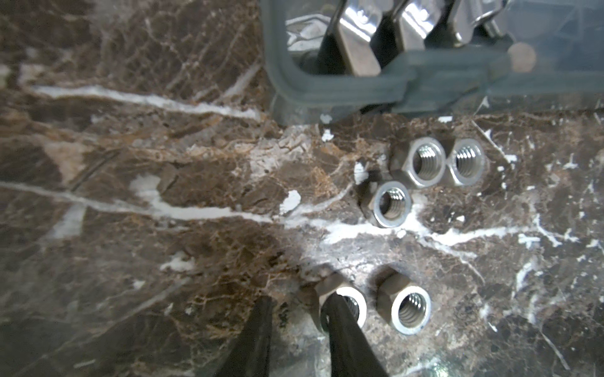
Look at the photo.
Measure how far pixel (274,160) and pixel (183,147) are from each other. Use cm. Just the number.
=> 3.9
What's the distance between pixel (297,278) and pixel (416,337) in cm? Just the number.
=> 8.2
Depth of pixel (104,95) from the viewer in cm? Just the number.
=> 8.3
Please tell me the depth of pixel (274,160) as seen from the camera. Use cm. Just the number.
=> 9.9
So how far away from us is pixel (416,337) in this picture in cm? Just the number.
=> 12.3
